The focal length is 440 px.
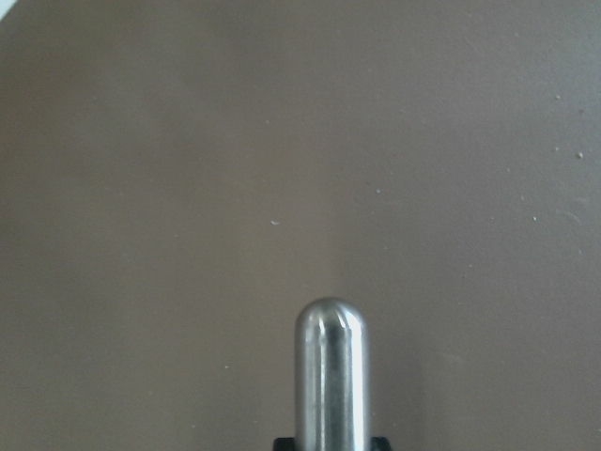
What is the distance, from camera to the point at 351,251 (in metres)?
0.205

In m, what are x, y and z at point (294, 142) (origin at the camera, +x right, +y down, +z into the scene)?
(-0.003, -0.041, 0.209)

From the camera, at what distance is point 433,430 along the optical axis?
0.200 meters

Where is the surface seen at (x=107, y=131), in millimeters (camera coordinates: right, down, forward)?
(-90, -45, 203)

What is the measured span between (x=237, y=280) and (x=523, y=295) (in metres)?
0.136

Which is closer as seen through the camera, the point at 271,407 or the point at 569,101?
the point at 271,407

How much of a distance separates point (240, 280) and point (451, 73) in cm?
14.5

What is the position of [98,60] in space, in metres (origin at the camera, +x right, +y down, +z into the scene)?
(-0.096, -0.079, 0.206)

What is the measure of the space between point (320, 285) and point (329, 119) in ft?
0.260

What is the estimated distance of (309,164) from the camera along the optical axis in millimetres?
208

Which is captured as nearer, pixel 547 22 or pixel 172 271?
pixel 172 271

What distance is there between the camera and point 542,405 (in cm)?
20.4

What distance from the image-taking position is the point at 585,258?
213 mm

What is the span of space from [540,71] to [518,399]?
0.162 metres

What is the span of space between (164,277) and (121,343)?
3.4 cm

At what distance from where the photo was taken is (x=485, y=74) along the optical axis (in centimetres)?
21.9

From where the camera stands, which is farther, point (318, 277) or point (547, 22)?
point (547, 22)

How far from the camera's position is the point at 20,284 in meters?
0.194

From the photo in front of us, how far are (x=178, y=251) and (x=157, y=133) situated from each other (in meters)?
0.056

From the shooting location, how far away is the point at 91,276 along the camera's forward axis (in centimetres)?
19.6

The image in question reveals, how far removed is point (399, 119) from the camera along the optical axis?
0.213 m
